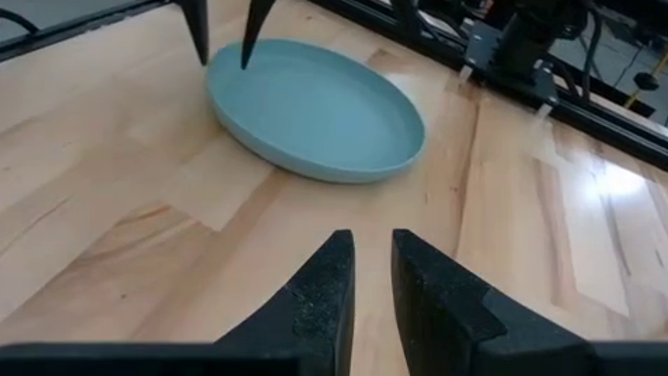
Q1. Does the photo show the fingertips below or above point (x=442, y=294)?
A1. In the photo, the fingertips are above point (x=442, y=294).

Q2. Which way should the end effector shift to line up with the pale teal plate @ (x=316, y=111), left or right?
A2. Pretty sure it's left.

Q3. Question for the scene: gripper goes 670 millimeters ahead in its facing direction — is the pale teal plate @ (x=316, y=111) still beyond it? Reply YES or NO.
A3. NO

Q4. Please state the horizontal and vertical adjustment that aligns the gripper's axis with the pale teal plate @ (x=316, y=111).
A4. Move the gripper 27 millimeters to the left and 35 millimeters down.

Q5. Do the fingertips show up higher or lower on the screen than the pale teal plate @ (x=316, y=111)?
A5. In the photo, the fingertips appear lower than the pale teal plate @ (x=316, y=111).

